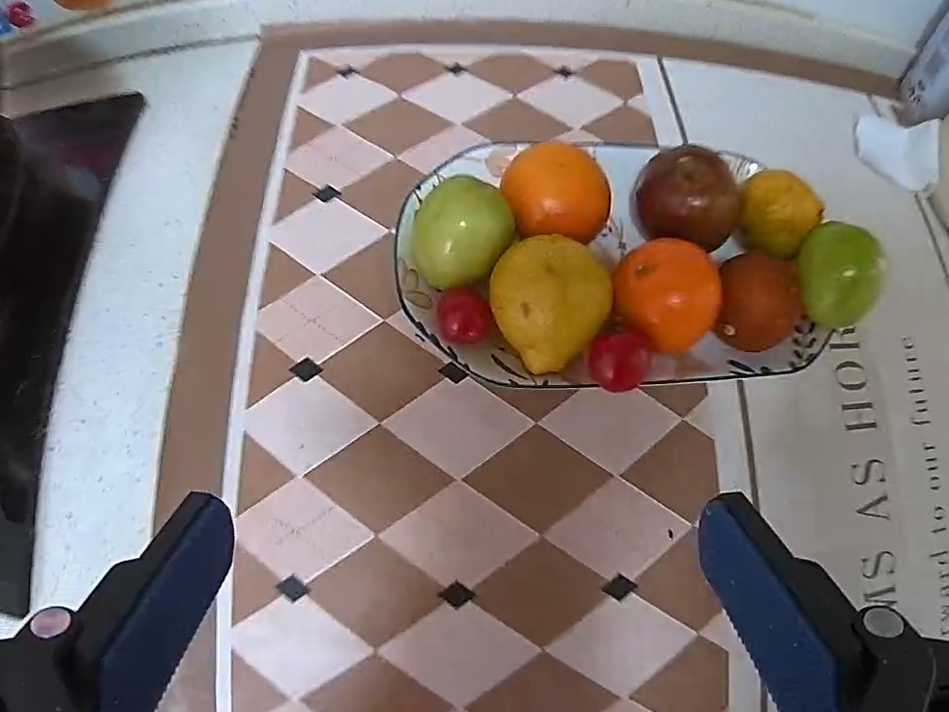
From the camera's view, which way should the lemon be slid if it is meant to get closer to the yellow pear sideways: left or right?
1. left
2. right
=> 1
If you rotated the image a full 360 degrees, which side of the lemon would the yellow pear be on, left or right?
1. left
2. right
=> 1
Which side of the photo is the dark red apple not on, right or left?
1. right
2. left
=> 2
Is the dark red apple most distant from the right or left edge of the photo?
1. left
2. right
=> 1
